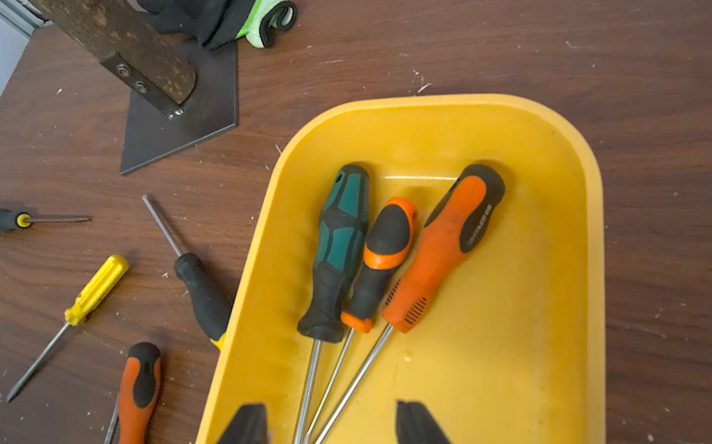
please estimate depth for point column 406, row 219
234mm
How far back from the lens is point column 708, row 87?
236mm
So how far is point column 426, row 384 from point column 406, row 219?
87mm
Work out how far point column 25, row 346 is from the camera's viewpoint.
348mm
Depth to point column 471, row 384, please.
216mm
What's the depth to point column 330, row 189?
265mm
